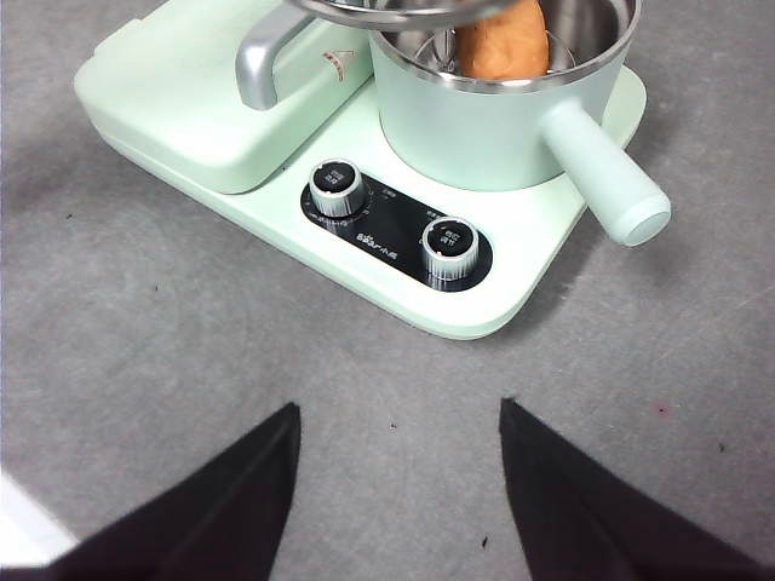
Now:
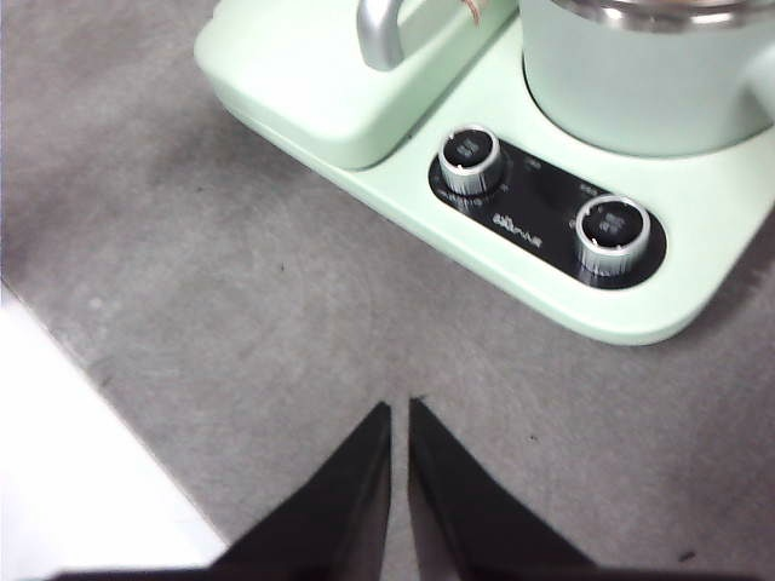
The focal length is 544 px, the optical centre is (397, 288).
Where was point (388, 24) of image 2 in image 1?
[264, 72]
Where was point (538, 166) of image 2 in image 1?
[393, 196]
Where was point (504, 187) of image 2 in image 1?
[366, 211]
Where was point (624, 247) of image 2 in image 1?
[460, 256]
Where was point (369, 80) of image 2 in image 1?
[247, 117]
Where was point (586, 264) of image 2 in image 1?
[432, 272]
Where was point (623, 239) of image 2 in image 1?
[459, 249]
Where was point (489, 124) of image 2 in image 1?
[353, 160]
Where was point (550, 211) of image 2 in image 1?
[403, 231]
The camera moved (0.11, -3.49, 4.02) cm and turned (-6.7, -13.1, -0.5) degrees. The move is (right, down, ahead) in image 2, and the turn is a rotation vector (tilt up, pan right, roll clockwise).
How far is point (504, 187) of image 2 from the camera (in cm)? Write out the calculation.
Match in image 1: (366, 211)
Lens distortion: small
Corrected for the turn = (366, 211) rotated by (6.7, 13.1, 0.5) degrees = (493, 143)
Shift in y = 143 - 187 = -44 px
Pixels from centre = 143 - 288 = -145 px
Depth = (focal length · move down - pixels from centre · move ahead) / shift = (544 · (-3.49) - (-145) · 4.02) / (-44) = (-1898.56 - (-582.9)) / (-44) = -1315.66 / (-44) = 29.9 cm
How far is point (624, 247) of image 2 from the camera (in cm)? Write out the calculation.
Match in image 1: (460, 256)
Lens distortion: small
Corrected for the turn = (460, 256) rotated by (6.7, 13.1, 0.5) degrees = (594, 189)
Shift in y = 189 - 247 = -58 px
Pixels from centre = 189 - 288 = -99 px
Depth = (focal length · move down - pixels from centre · move ahead) / shift = (544 · (-3.49) - (-99) · 4.02) / (-58) = (-1898.56 - (-397.98)) / (-58) = -1500.58 / (-58) = 25.9 cm
